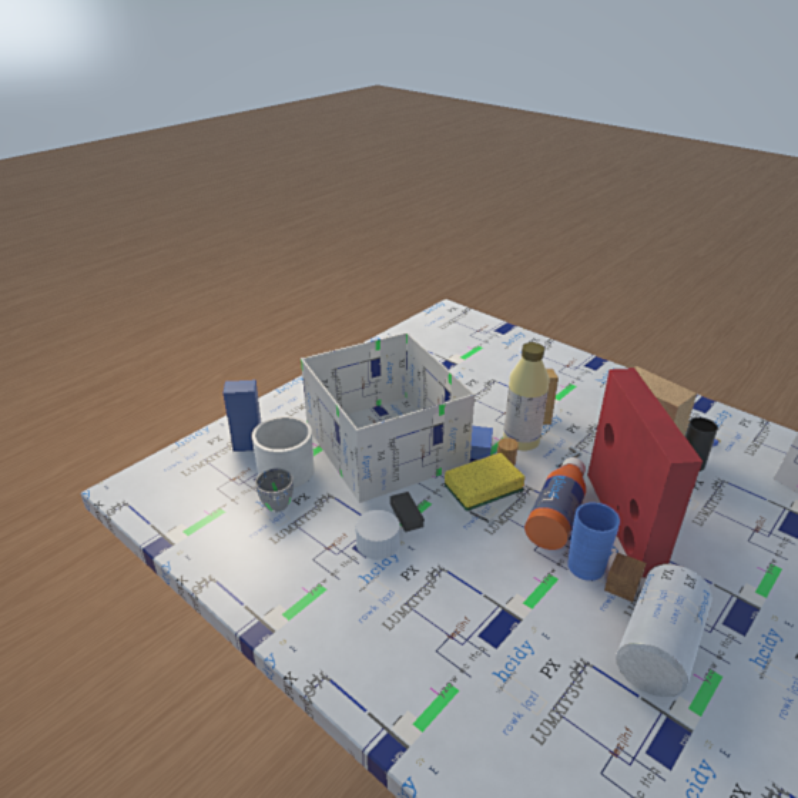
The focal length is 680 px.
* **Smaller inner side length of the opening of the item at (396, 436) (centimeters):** 16
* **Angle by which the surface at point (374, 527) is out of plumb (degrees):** 90
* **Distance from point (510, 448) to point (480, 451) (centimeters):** 4
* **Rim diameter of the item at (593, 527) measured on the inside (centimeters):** 4
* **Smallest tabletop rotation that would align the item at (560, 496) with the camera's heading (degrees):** 26
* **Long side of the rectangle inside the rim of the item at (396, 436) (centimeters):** 18
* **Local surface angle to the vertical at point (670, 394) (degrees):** 89
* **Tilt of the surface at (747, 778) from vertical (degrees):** 90
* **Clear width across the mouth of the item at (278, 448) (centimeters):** 7
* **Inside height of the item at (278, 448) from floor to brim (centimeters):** 6
